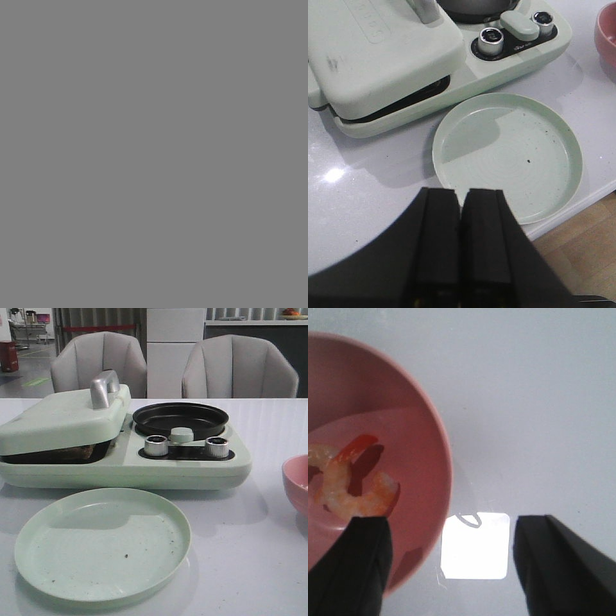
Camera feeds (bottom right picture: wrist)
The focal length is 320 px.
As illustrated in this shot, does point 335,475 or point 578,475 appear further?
point 578,475

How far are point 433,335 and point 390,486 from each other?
0.10m

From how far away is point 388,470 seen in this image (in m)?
0.20

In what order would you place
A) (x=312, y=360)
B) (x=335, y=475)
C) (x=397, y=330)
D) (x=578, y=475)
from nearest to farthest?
(x=312, y=360)
(x=335, y=475)
(x=397, y=330)
(x=578, y=475)

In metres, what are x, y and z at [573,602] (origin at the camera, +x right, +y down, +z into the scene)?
(0.026, 0.033, 0.077)

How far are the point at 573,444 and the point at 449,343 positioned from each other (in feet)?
0.37

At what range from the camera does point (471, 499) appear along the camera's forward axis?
0.22 metres

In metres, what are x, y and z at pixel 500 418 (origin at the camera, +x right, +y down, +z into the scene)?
(0.026, -0.031, 0.220)

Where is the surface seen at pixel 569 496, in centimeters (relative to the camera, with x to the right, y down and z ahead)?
(7.5, 2.4, 22.8)

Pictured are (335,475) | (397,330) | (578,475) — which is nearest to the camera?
(335,475)

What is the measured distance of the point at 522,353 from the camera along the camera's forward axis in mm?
221

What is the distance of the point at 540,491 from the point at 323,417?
152mm

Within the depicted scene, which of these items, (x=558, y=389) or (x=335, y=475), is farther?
(x=558, y=389)

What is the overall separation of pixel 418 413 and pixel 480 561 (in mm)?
115

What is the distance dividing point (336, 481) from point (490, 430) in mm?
106

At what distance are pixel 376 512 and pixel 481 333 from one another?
0.453ft

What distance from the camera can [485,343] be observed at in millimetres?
217

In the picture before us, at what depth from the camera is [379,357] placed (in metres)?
0.15

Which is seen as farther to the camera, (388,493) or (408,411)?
(388,493)

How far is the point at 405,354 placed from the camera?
8.21 inches

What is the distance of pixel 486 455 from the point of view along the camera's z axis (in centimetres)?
22.0

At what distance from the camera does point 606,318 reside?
22.8 centimetres

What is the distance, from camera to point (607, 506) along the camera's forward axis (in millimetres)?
232
